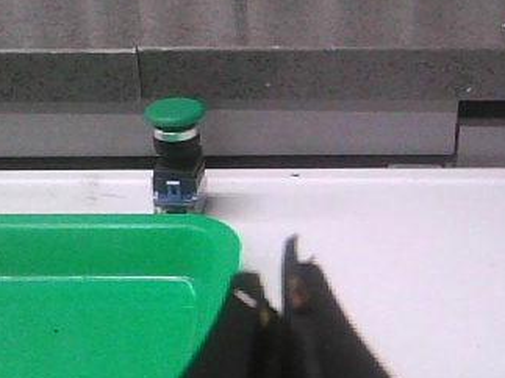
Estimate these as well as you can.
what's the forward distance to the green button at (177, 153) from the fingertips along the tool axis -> 0.340 m or so.
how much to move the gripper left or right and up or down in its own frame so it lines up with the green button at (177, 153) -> Go 0.059 m to the left and 0.117 m down.
